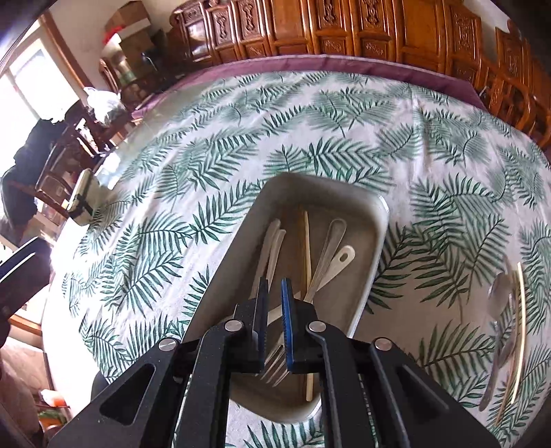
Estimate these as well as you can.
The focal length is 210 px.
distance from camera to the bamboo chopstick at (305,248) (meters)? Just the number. 0.219
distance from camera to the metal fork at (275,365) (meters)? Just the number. 0.175
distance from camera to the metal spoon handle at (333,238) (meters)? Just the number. 0.219
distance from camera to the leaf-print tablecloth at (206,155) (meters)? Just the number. 0.351
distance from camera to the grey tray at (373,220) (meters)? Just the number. 0.193
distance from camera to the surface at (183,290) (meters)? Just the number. 0.237
